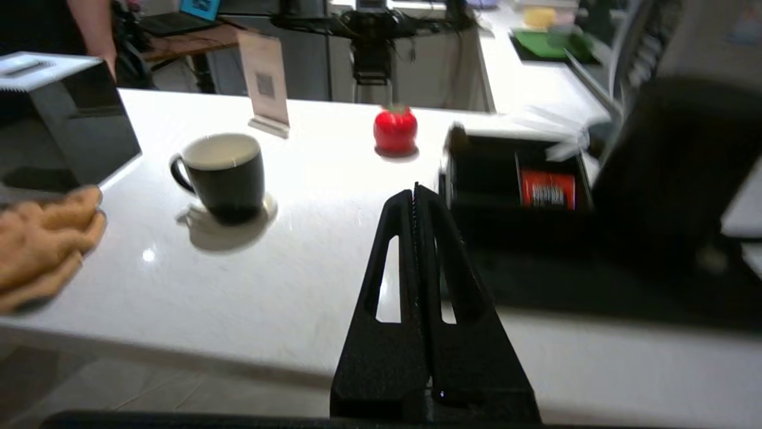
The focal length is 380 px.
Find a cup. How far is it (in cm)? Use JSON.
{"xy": [230, 172], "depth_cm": 43.3}
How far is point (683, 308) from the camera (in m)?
0.381
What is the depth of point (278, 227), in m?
0.497
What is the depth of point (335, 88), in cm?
187.6
